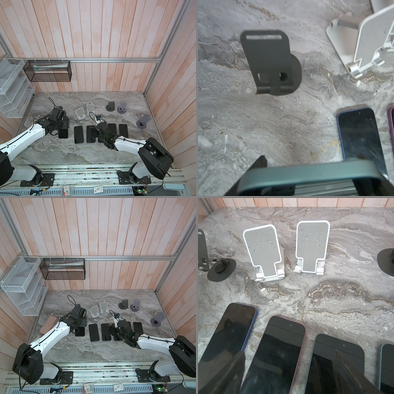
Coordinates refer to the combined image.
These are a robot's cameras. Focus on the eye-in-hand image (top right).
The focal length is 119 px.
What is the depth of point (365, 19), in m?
0.148
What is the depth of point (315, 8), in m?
0.260
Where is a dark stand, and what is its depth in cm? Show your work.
Pixel: (269, 61)
Edge pixels: (249, 67), (292, 54)
Size in pixels = sqrt((292 - 249)^2 + (67 - 54)^2) = 45 px
Real size ≈ 6.0 cm
Depth = focal length * real size / size in pixels = 119 * 6.0 / 45 = 15.9 cm
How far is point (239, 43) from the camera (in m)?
0.242
